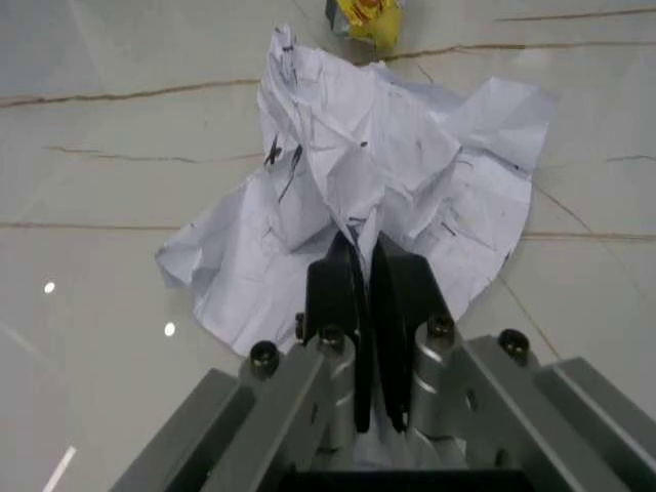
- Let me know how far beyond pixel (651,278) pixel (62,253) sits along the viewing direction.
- 4.5 cm.
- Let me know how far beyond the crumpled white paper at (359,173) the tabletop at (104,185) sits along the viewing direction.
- 6.0 cm.
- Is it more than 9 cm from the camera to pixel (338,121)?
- Yep.
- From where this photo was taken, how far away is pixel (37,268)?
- 16.8 cm.
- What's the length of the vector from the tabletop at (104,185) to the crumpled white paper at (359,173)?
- 15.7 cm.
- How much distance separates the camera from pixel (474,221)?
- 14.8 cm.
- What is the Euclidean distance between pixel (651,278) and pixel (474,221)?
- 6.5 cm.
